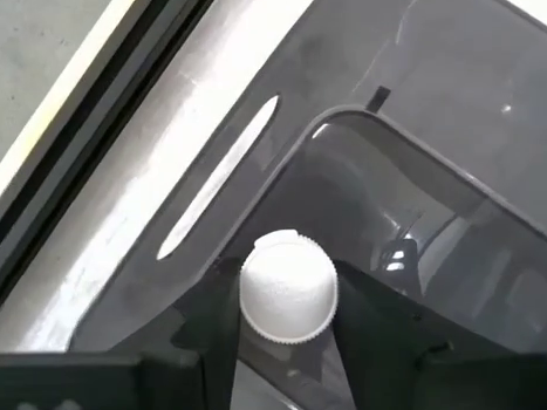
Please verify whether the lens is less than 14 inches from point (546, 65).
yep
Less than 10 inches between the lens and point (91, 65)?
yep
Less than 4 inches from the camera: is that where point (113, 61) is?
nope
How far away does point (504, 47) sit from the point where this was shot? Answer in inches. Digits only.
6
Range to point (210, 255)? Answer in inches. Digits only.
7
